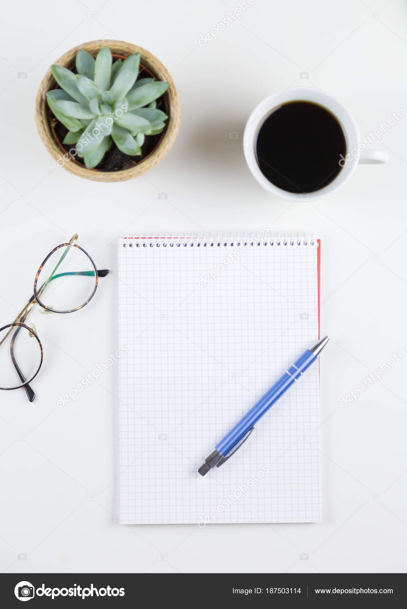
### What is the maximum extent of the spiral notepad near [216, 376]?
Tip to tip, the spiral notepad near [216, 376] measures about 215 mm.

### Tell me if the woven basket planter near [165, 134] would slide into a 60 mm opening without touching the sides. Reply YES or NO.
NO

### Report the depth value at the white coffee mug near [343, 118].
From the viewpoint of this photo, the white coffee mug near [343, 118] is 431 mm away.

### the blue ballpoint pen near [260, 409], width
The physical width of the blue ballpoint pen near [260, 409] comes out to 10 mm.

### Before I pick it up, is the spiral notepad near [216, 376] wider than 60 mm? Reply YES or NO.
YES

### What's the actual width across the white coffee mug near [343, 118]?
To grasp the white coffee mug near [343, 118], the gripper must open about 75 mm.

